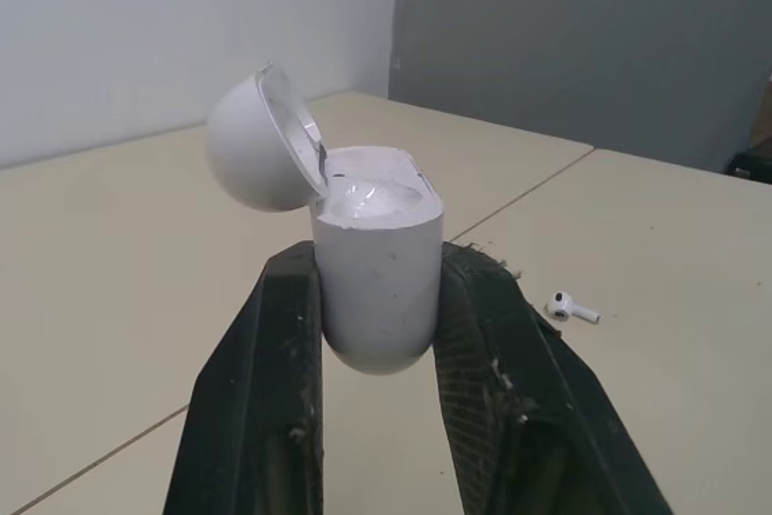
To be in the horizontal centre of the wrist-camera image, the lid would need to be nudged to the right.
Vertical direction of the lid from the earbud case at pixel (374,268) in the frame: up
